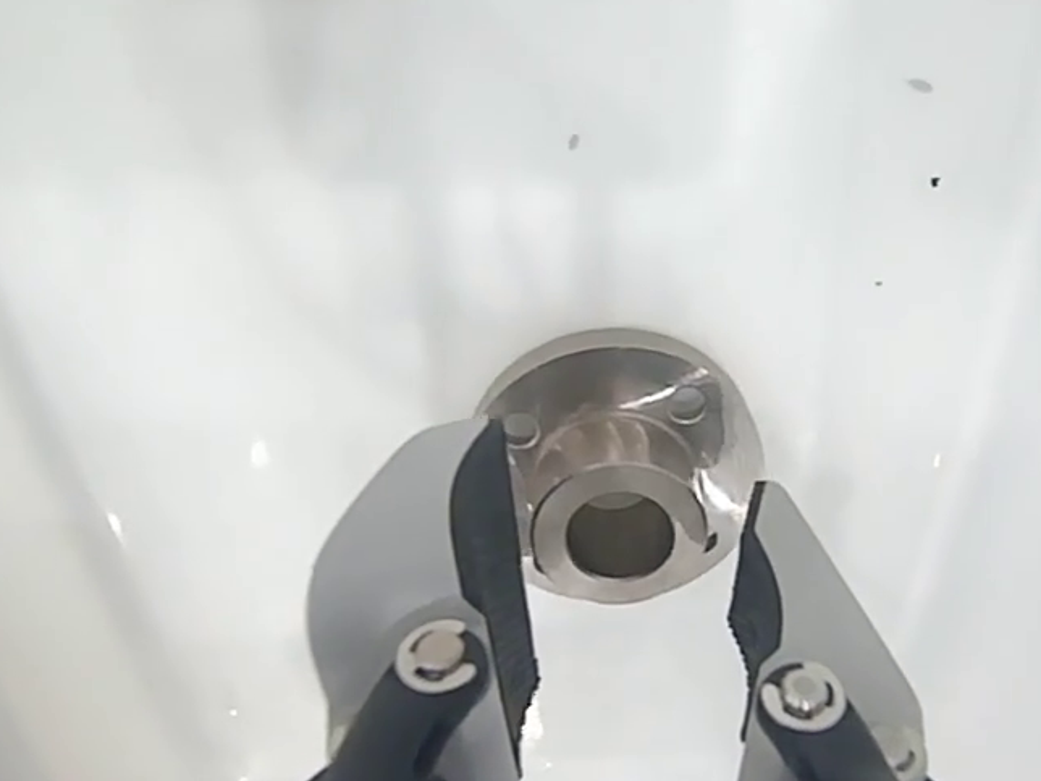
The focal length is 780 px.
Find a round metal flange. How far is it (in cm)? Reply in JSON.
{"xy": [631, 440], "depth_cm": 13.3}
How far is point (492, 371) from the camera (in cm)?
14.0
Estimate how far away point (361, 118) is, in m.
0.116
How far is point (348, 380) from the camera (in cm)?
13.9
